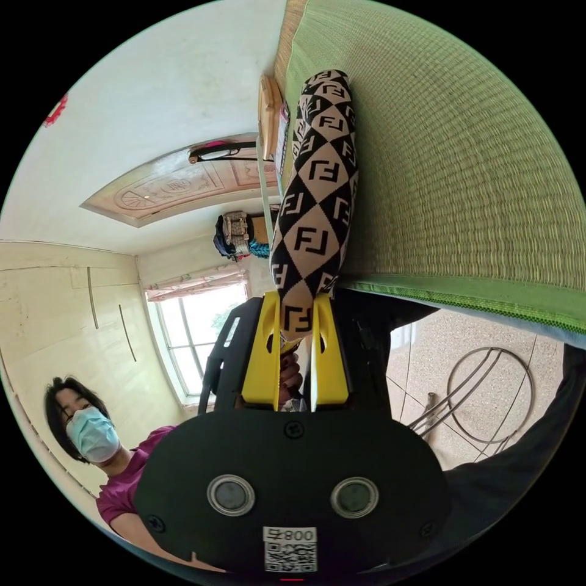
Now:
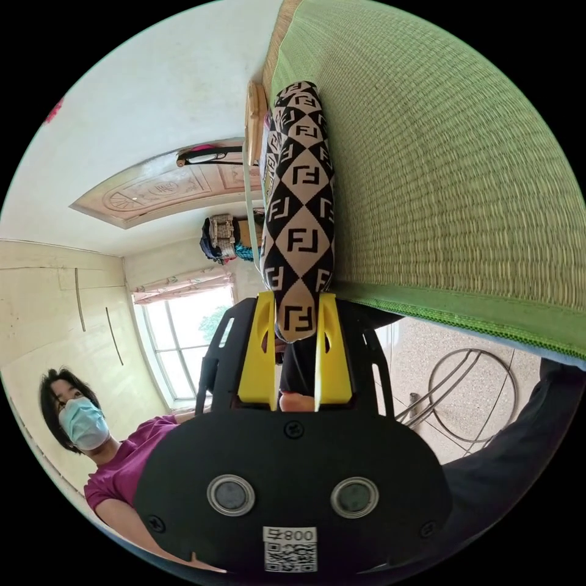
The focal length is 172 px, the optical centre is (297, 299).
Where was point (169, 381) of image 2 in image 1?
[182, 377]
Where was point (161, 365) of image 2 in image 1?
[174, 361]
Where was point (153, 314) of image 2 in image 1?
[167, 311]
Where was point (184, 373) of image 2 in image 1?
[197, 369]
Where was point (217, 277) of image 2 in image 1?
[231, 274]
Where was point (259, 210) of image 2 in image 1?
[275, 207]
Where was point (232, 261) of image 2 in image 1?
[246, 258]
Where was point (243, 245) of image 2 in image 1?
[257, 242]
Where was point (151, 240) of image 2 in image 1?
[164, 238]
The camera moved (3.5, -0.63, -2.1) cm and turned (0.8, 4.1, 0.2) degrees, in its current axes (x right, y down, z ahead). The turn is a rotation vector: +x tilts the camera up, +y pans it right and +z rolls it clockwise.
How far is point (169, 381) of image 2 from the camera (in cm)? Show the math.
Same point in image 1: (182, 377)
Lens distortion: too large to triangulate
Depth ≈ 330.2 cm
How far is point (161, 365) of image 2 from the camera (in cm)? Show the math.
Same point in image 1: (174, 361)
Lens distortion: too large to triangulate
Depth ≈ 318.9 cm
